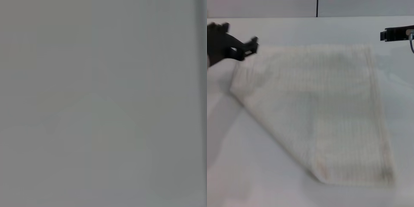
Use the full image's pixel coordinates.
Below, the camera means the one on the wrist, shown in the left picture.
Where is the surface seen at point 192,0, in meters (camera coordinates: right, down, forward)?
(0.067, -0.077, 0.397)

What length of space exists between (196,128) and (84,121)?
4.20 inches

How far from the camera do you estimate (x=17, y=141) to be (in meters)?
0.375

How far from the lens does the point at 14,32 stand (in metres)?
0.345

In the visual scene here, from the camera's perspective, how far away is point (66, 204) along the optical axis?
1.367 ft

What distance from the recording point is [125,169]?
1.411 feet

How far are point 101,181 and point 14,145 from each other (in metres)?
0.086

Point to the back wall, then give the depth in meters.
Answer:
(7, 86), 0.357 meters

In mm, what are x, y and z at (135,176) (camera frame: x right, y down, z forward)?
(27, 62, 437)

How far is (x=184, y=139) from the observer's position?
44.5 centimetres

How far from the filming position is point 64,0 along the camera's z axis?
353 mm

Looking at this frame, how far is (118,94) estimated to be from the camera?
1.311 ft

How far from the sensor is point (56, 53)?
0.364 meters

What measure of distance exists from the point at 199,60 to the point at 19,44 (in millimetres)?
149

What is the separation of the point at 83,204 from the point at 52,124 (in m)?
0.081
